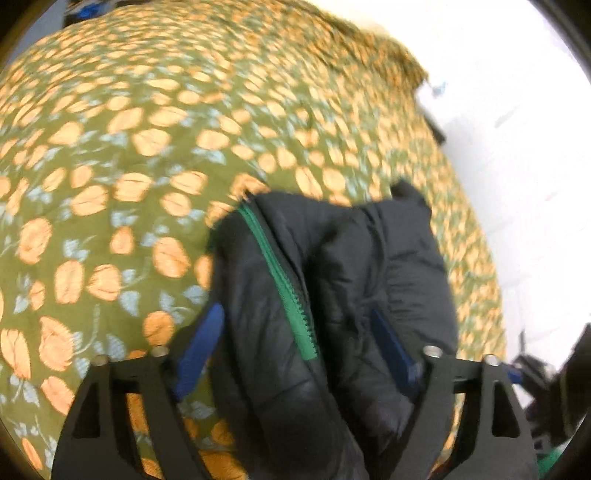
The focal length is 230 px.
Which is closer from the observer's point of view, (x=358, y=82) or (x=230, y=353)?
(x=230, y=353)

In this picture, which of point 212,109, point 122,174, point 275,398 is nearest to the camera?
point 275,398

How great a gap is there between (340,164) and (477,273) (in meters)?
0.555

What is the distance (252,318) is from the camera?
0.461ft

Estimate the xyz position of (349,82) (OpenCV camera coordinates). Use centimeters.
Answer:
(22.0, -64.9, 72.4)

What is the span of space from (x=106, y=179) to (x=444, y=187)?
0.864 metres

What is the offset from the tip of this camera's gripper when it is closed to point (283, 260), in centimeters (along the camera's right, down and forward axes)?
(-0.7, -2.4, 3.5)

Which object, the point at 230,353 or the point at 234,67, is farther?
the point at 234,67

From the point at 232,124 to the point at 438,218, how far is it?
1.729ft

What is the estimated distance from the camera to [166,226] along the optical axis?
0.626 ft

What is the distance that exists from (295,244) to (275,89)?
1.298 ft

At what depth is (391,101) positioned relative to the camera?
0.863m

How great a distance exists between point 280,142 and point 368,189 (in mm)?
177

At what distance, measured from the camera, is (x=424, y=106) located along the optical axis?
148.8cm

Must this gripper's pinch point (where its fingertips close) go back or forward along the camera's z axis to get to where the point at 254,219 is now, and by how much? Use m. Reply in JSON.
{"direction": "forward", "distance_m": 0.047}

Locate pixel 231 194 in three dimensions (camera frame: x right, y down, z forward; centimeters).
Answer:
(-6.8, -5.6, 23.8)

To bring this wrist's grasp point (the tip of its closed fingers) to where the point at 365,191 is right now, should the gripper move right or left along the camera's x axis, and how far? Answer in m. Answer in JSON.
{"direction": "right", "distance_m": 0.125}

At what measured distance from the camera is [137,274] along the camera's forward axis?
0.164 meters

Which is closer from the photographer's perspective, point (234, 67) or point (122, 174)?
point (122, 174)

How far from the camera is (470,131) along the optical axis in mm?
1344

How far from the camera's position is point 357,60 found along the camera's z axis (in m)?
0.915

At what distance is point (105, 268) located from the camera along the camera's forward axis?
14.9cm

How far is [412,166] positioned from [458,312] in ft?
1.318

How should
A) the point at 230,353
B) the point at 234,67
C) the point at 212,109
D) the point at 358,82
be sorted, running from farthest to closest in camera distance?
the point at 358,82, the point at 234,67, the point at 212,109, the point at 230,353

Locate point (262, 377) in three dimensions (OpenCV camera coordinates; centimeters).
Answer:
(-2.0, 8.4, 12.7)

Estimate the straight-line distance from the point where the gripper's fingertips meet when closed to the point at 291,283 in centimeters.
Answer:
2.7

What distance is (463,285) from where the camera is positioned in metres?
0.458
